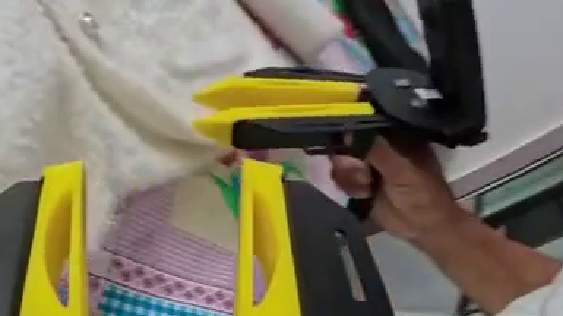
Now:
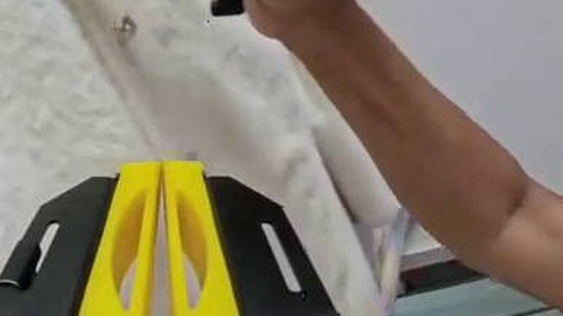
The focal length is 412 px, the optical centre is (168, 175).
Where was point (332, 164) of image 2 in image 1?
[249, 10]
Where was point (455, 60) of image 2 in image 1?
out of view
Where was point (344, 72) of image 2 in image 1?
moved
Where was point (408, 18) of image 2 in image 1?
out of view
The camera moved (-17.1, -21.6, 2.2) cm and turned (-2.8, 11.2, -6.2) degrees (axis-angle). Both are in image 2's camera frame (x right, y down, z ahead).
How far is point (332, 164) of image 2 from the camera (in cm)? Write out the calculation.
Same point in image 1: (249, 10)
Lens distortion: too large to triangulate
Depth ~ 48.0 cm
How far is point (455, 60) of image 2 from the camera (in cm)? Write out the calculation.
Same point in image 1: out of view, so can't triangulate
Depth ~ 107.1 cm
